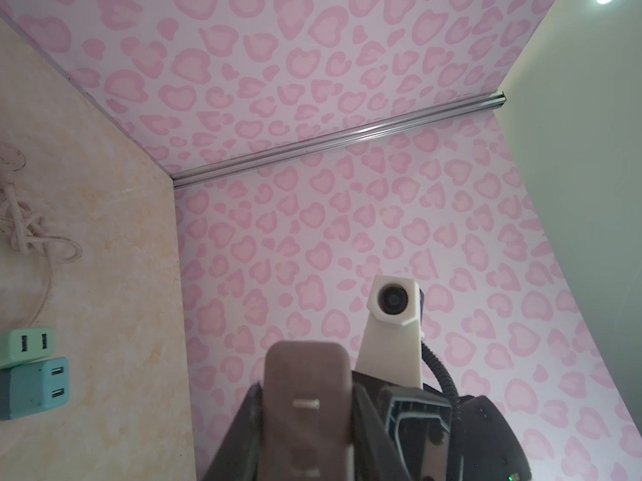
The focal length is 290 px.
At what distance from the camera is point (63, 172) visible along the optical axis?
15.53 inches

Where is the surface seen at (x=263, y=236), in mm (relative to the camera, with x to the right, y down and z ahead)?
(-161, -10, 777)

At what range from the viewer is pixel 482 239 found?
76.9 centimetres

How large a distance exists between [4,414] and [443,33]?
86.4 cm

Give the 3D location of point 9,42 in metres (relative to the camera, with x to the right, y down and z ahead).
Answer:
(-0.411, -0.245, 0.349)

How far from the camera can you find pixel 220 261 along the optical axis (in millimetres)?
761

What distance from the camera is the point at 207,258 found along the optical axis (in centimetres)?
76.3

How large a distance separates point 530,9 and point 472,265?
53.3 cm

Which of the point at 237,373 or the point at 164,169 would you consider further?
the point at 164,169

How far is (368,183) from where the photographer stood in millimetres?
807

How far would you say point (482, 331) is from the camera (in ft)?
2.339

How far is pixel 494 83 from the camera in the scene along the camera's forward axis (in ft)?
2.643

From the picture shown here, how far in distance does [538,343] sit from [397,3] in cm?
75.6

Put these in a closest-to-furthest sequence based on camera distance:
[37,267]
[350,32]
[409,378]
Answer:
[409,378] < [37,267] < [350,32]

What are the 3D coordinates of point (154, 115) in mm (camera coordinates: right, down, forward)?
(-361, -254, 595)

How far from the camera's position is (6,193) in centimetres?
27.6

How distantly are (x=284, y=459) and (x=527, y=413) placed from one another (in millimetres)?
812

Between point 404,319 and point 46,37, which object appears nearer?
point 404,319

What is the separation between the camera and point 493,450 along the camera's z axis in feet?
0.706

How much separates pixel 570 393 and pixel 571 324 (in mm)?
145

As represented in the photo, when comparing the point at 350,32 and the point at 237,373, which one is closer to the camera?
the point at 350,32

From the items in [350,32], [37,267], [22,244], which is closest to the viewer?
[22,244]

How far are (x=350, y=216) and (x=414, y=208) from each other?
0.573 feet
